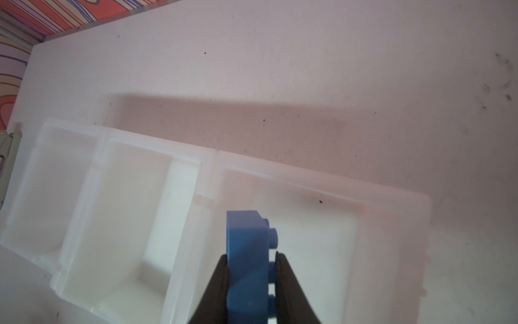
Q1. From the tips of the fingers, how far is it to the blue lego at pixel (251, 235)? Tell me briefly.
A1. 27 mm, roughly.

